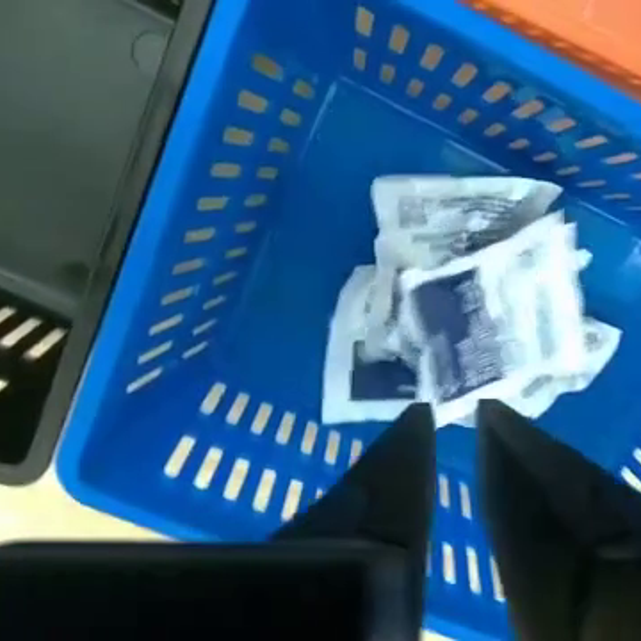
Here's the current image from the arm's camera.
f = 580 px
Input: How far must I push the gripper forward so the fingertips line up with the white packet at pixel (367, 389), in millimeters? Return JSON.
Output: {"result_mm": 49}
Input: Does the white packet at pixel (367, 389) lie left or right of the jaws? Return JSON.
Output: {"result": "left"}
